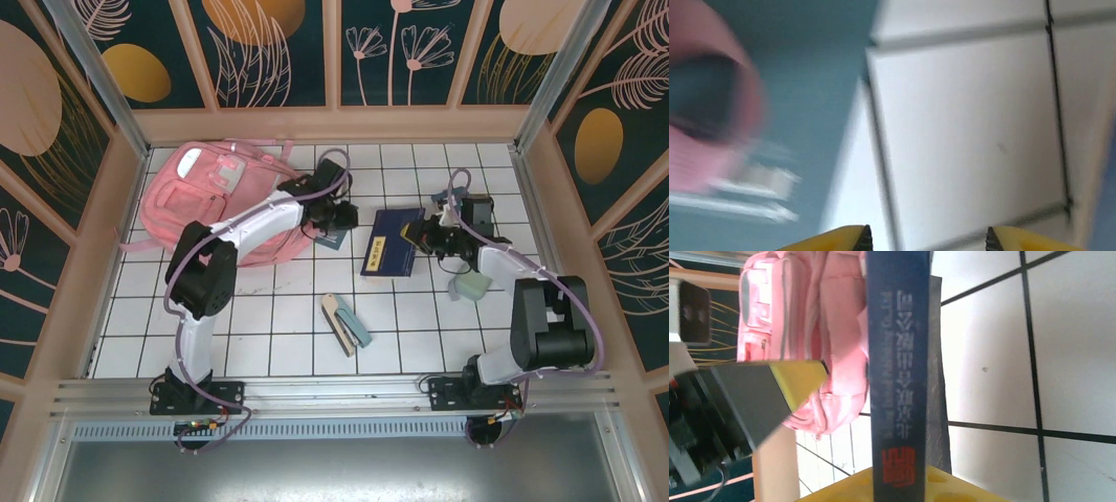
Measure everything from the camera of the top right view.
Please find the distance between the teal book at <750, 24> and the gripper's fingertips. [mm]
About 102 mm.
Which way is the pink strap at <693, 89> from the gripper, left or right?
Left.
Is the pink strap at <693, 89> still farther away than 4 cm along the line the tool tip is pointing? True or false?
true
